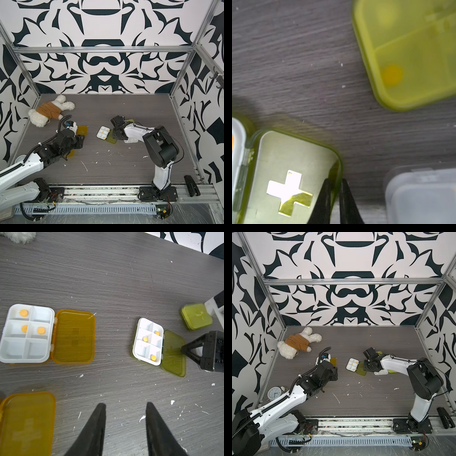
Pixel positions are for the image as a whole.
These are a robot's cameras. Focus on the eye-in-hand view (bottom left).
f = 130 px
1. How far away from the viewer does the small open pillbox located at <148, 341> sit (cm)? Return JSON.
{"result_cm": 27.2}
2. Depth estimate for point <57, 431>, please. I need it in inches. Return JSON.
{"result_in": 7.8}
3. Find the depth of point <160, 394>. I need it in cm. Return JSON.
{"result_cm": 25.5}
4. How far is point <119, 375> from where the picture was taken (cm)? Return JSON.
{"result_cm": 24.7}
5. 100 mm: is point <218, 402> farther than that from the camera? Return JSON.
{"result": true}
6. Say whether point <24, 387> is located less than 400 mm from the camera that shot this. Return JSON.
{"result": true}
